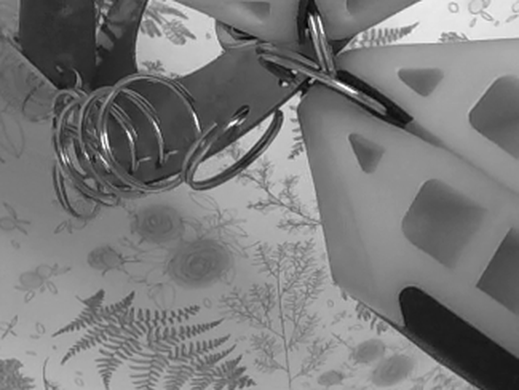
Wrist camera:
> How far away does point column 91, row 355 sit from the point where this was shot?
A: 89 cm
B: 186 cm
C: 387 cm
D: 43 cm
D
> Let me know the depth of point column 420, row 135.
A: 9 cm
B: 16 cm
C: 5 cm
A
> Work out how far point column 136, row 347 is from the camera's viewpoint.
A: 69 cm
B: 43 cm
B
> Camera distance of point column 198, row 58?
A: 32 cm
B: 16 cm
A
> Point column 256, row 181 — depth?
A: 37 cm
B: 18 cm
A
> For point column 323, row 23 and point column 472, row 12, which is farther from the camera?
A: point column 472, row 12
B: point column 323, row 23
A
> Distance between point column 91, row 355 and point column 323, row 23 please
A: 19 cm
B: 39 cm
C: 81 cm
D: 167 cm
B
